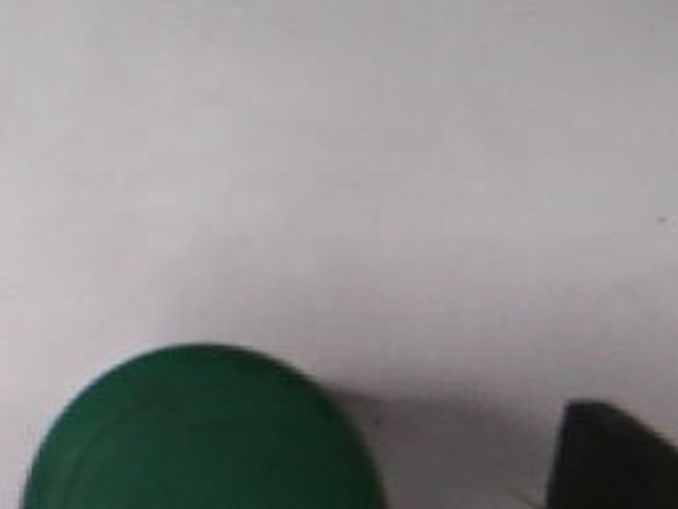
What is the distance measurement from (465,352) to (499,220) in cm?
2.3

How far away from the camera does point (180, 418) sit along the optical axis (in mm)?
130

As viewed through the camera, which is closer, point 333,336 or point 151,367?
point 151,367

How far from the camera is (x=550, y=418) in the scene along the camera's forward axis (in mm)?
213

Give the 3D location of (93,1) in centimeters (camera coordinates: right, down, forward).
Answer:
(-4.2, -4.3, 21.7)

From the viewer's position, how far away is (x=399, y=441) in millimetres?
210

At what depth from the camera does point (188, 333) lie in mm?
208

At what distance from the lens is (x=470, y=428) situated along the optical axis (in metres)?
0.212

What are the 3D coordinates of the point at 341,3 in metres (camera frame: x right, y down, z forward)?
(0.001, -0.043, 0.221)

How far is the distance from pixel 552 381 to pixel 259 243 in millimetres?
51

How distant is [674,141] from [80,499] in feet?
0.433

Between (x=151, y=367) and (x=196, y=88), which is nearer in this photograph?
(x=151, y=367)

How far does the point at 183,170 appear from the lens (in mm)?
213

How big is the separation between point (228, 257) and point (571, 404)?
9.7 cm

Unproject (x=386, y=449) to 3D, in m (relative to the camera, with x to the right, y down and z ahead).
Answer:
(0.007, 0.031, 0.210)

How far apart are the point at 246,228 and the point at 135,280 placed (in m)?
0.020

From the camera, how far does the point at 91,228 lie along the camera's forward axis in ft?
0.688

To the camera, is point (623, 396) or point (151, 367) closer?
point (151, 367)

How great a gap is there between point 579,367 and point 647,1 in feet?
0.208

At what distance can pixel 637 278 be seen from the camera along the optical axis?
0.219m

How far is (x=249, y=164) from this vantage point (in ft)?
0.705
